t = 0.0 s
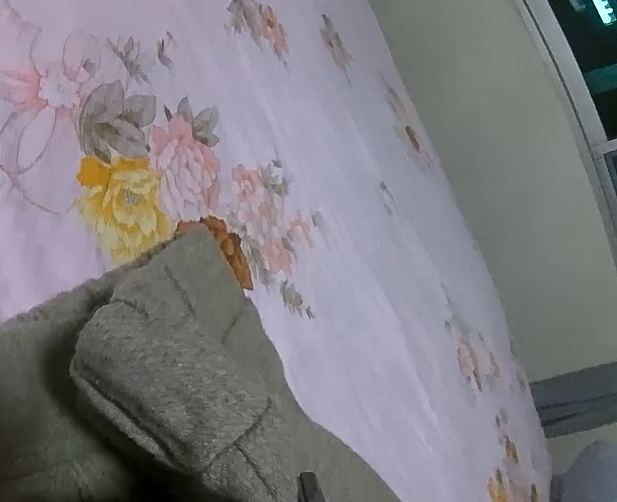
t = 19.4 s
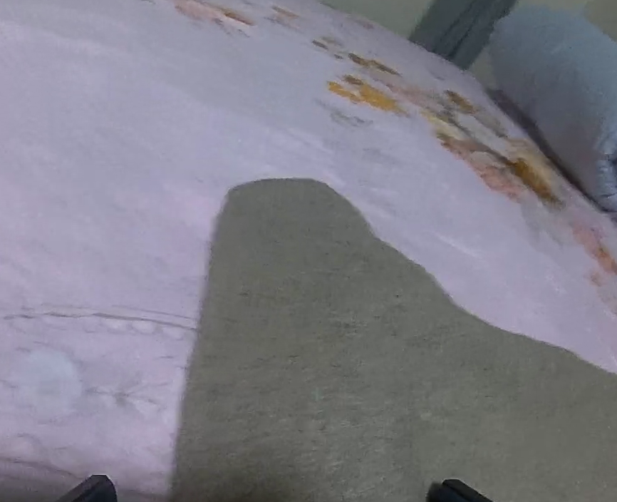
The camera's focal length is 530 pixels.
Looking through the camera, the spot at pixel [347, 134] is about 42 centimeters away.
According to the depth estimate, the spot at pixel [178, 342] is 17 centimeters from the camera.
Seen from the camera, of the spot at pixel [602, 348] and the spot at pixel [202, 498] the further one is the spot at pixel [602, 348].
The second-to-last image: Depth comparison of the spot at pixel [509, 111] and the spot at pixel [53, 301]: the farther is the spot at pixel [509, 111].
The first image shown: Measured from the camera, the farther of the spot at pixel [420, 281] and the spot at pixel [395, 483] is the spot at pixel [420, 281].
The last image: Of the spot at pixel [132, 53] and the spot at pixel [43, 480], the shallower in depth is the spot at pixel [43, 480].
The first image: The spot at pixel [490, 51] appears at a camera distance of 145 centimeters.
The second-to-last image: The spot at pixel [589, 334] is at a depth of 165 centimeters.
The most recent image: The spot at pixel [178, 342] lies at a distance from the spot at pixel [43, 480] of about 7 centimeters.
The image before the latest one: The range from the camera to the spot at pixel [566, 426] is 164 centimeters.
